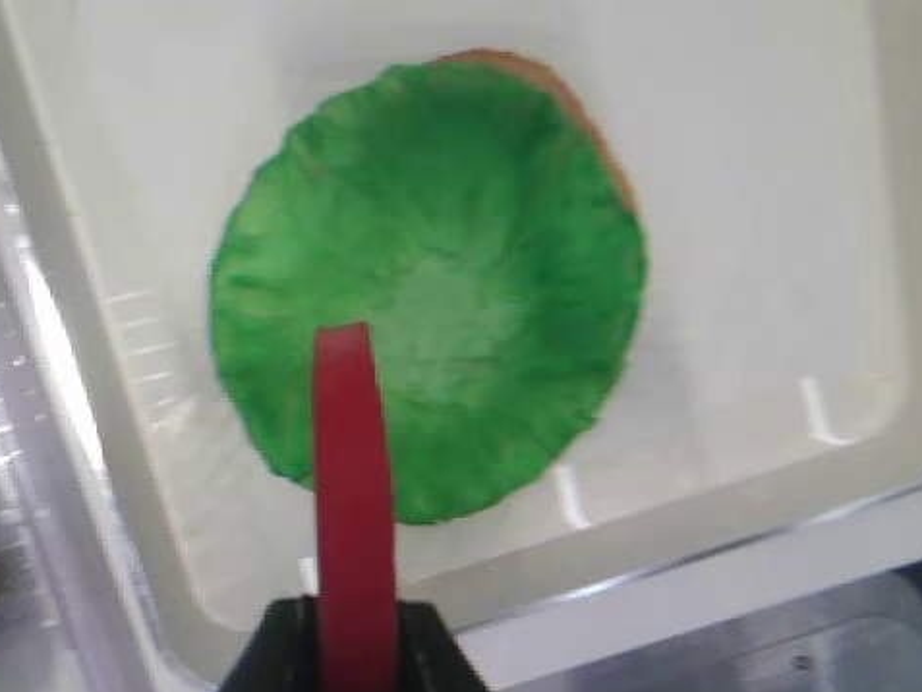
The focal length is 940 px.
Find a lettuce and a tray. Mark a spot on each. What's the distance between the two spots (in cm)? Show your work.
Lettuce: pixel (449, 290), depth ≈ 25.9 cm
Tray: pixel (808, 232), depth ≈ 28.1 cm
Gap across the image ≈ 10.9 cm
Depth gap = 28.1 - 25.9 = 2.2 cm
Distance = √(gap across the image² + depth gap²) = √(10.9² + 2.2²) = 11.1 cm
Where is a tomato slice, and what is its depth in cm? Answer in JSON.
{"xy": [348, 505], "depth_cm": 10.2}
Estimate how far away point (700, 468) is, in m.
0.295
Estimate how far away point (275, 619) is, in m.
0.110
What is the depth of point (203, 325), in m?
0.277
